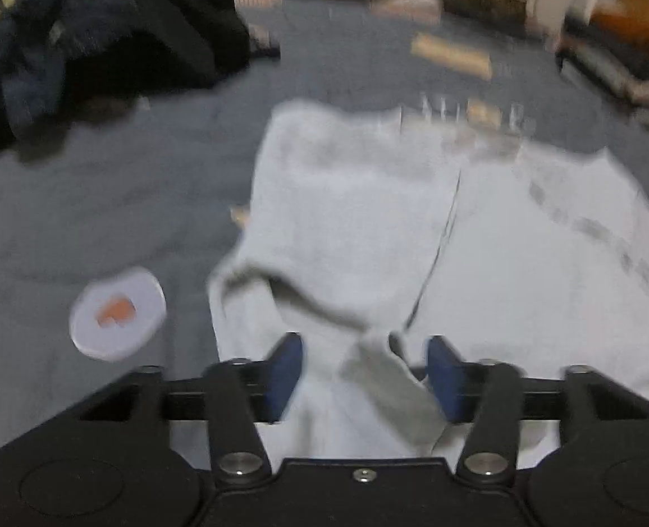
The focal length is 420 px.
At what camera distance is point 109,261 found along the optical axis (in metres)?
0.28

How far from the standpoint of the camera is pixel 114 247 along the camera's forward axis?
0.956ft

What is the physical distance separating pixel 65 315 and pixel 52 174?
7.71 inches

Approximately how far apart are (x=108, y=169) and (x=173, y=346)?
22.5 centimetres

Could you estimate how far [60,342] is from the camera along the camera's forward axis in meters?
0.23

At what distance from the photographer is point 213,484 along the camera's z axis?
0.192 ft

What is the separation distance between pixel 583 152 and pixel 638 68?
0.41 metres

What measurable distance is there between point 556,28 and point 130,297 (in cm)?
230.3

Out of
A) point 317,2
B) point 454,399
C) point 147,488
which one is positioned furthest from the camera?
point 317,2

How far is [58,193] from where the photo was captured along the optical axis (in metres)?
0.33

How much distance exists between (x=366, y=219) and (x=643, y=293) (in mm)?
264

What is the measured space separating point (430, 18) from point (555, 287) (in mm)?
1232

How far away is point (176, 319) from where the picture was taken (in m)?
0.25

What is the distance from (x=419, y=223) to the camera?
33.6cm

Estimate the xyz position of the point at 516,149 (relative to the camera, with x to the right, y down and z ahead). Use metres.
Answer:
(0.232, -0.138, 0.461)

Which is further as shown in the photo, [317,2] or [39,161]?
[317,2]

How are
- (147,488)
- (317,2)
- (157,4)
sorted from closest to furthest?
(147,488) < (157,4) < (317,2)

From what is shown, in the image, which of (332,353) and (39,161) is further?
(39,161)

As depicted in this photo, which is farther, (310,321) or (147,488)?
(310,321)

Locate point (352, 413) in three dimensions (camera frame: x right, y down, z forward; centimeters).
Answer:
(1.3, 7.7, 20.5)

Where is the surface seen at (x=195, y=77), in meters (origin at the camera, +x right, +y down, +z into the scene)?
(-0.176, -0.243, 0.502)

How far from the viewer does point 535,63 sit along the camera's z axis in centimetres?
95.9

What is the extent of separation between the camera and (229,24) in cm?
53.3
